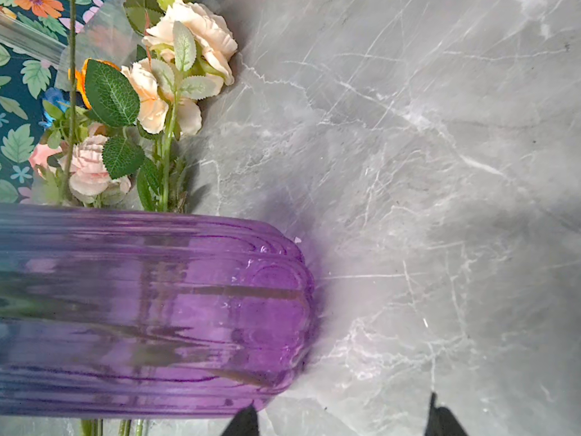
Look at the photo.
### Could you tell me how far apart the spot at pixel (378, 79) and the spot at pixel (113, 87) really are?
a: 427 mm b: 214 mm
b

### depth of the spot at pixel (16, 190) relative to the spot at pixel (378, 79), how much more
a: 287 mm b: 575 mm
b

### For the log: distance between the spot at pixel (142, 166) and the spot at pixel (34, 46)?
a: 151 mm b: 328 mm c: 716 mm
c

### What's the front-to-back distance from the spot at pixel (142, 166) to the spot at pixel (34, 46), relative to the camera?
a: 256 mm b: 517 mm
b

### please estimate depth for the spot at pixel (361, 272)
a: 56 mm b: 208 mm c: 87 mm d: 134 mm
b

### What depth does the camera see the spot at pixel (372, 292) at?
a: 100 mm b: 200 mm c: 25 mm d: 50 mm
b

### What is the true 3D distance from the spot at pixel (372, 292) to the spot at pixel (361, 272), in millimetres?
13 mm

